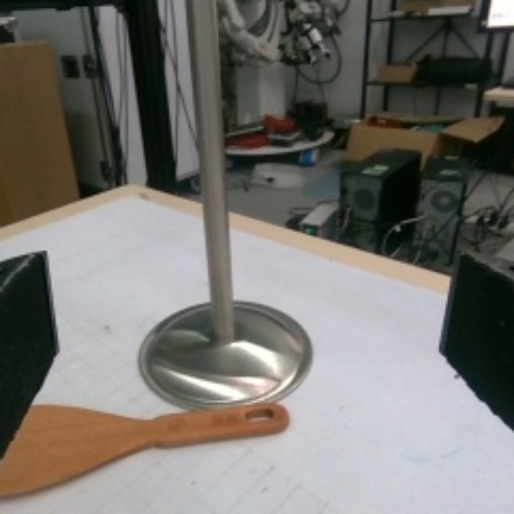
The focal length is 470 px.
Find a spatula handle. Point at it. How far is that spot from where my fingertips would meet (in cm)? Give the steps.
Where the fingertips would meet: pixel (235, 283), depth: about 11.2 cm
Spatula handle: pixel (253, 420), depth: about 32.9 cm
Forward = object depth - fingertip depth = 32.9 - 11.2 = 21.7 cm
Right of the fingertips: about 3.0 cm
Down from the fingertips: about 11.0 cm
Distance = sqrt(forward^2 + right^2 + down^2) = sqrt(21.7^2 + 3.0^2 + 11.0^2) = 24.5 cm
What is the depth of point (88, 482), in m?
0.297
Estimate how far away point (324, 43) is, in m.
3.284
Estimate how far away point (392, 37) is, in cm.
304.2
